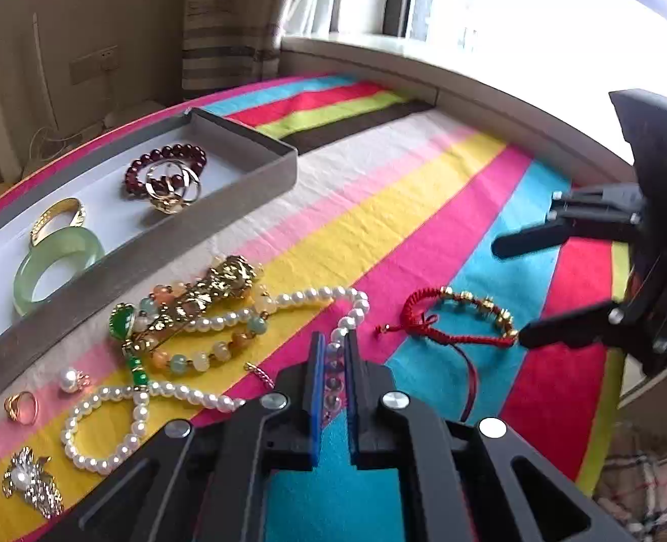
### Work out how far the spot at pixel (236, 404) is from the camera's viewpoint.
12.3 cm or so.

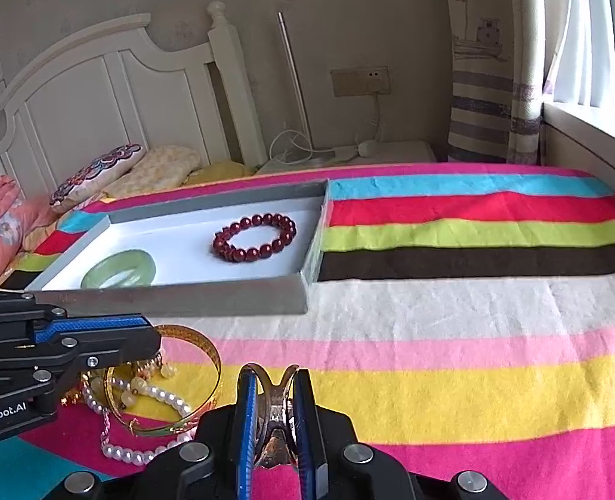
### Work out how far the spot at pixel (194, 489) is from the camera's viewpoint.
6.0 cm or so.

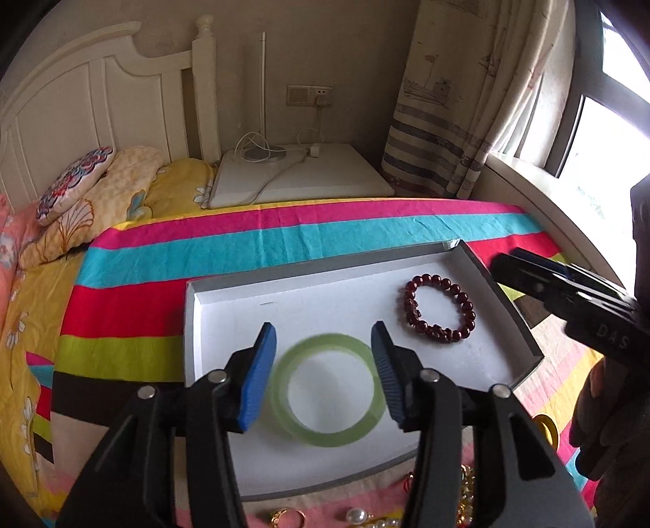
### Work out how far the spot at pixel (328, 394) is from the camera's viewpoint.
16.4 cm or so.

